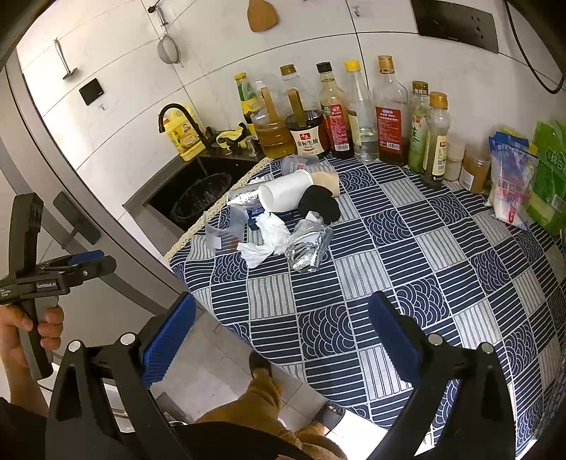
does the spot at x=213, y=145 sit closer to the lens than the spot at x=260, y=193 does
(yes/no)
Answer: no
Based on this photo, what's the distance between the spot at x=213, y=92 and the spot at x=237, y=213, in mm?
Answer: about 604 mm
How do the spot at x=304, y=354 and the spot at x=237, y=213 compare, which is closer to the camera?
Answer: the spot at x=304, y=354
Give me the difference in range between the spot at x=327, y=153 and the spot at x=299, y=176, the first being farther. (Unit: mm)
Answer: about 150 mm
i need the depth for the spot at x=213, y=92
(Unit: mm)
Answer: about 684 mm
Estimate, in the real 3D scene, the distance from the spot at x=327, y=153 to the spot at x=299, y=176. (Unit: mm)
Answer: about 205 mm
